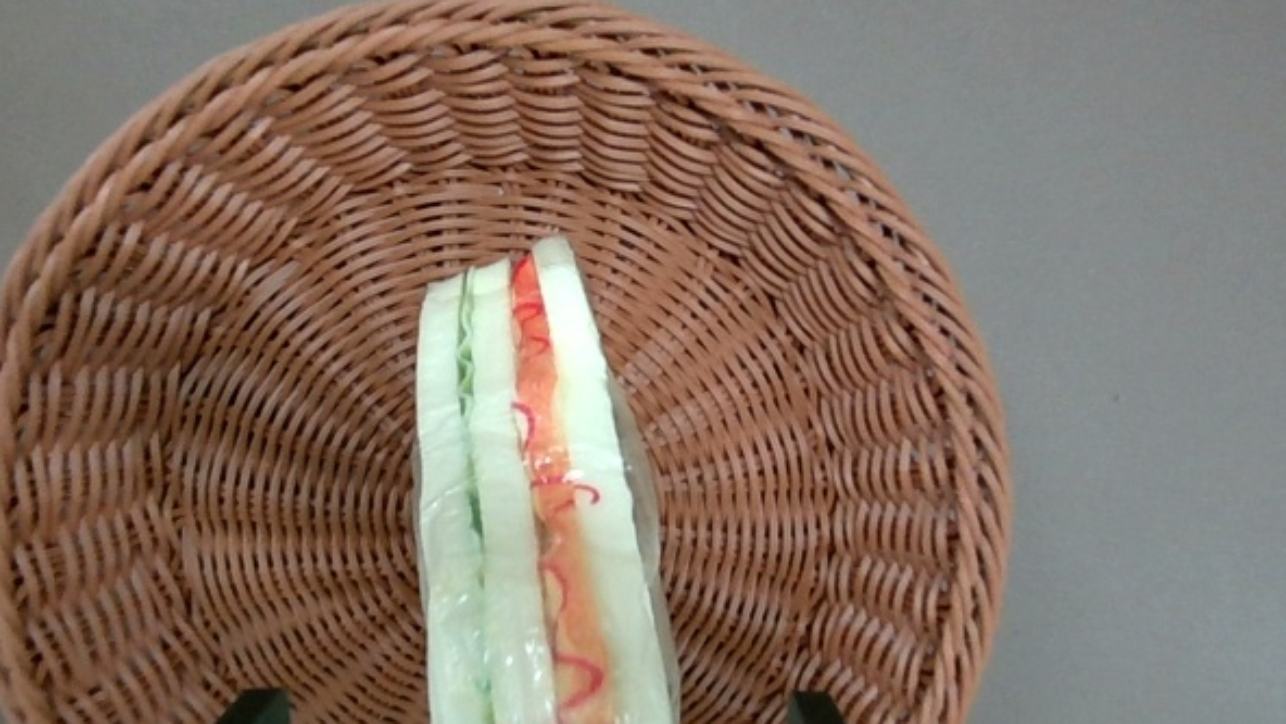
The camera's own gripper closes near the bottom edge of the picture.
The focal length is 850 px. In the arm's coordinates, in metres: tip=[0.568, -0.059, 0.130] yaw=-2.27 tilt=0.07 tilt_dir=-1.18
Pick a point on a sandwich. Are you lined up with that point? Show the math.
Sandwich: at (541, 553)
Going straight down, the gripper lands at: (545, 699)
Gap right in the picture ≈ -0.001 m
Gap up in the picture ≈ 0.024 m
Picture right, in the arm's axes = (cos(yaw), sin(yaw)) = (cos(-2.27), sin(-2.27)) = (-0.644, -0.765)
Picture up, in the arm's axes = (-sin(yaw), cos(yaw)) = (0.765, -0.644)
Move = gap right × picture right + gap up × picture up = -0.001 × (-0.644, -0.765) + 0.024 × (0.765, -0.644) = (0.019, -0.015) m
Goal = tip + move = (0.568, -0.059) + (0.019, -0.015) = (0.587, -0.074) m
Distance to move = √(0.019² + (-0.015)²) = 0.024 m
Lined up (within 0.02 m)? 0.024 ≥ 0.02, so no
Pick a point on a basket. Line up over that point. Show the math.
Basket: at (168, 446)
Going straight down, the gripper lands at: (545, 699)
Gap right in the picture ≈ -0.126 m
Gap up in the picture ≈ 0.039 m
Picture right, in the arm's axes = (cos(yaw), sin(yaw)) = (cos(-2.27), sin(-2.27)) = (-0.644, -0.765)
Picture up, in the arm's axes = (-sin(yaw), cos(yaw)) = (0.765, -0.644)
Move = gap right × picture right + gap up × picture up = -0.126 × (-0.644, -0.765) + 0.039 × (0.765, -0.644) = (0.111, 0.071) m
Goal = tip + move = (0.568, -0.059) + (0.111, 0.071) = (0.679, 0.012) m
Distance to move = √(0.111² + 0.071²) = 0.132 m
Already lined up (within 0.02 m)? 0.132 ≥ 0.02, so no
